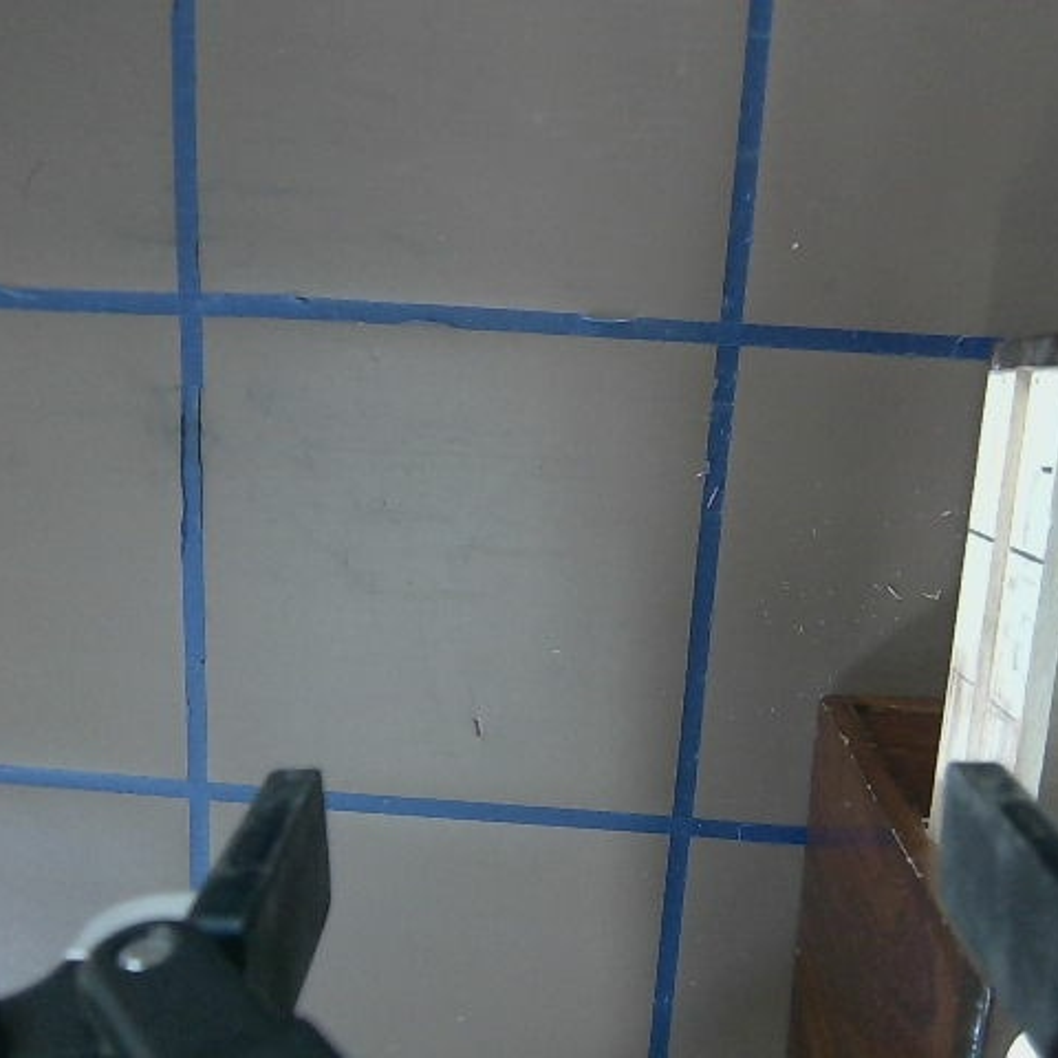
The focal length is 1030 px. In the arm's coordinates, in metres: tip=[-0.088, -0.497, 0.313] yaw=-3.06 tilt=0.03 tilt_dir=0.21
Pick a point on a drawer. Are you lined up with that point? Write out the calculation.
Drawer: pixel (1028, 571)
Going straight down, the gripper lands at: (619, 468)
Offset right in the image ≈ 0.119 m
Offset up in the image ≈ -0.007 m
Image right, in the arm's axes = (cos(yaw), sin(yaw)) = (cos(-3.06), sin(-3.06)) = (-0.997, -0.082)
Image up, in the arm's axes = (-sin(yaw), cos(yaw)) = (0.082, -0.997)
Move = offset right × image right + offset up × image up = 0.119 × (-0.997, -0.082) + (-0.007) × (0.082, -0.997) = (-0.119, -0.003) m
Goal = tip + move = (-0.088, -0.497) + (-0.119, -0.003) = (-0.207, -0.500) m
Distance to move = √((-0.119)² + (-0.003)²) = 0.119 m
Lined up (within 0.02 m)? 0.119 ≥ 0.02, so no
